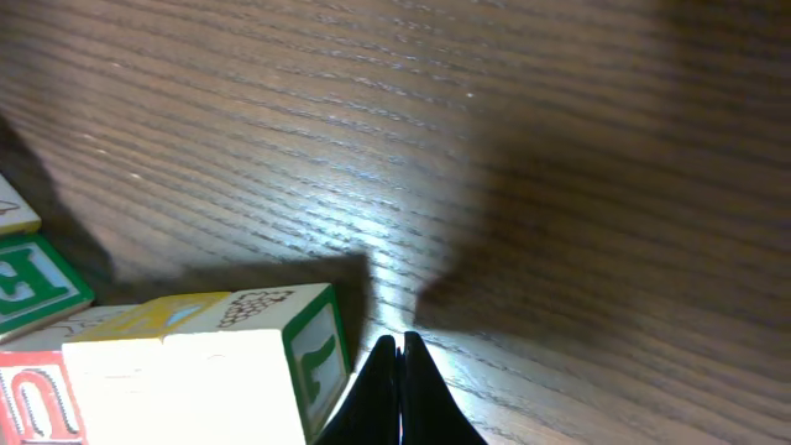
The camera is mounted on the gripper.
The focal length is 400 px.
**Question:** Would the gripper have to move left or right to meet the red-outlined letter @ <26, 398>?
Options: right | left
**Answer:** left

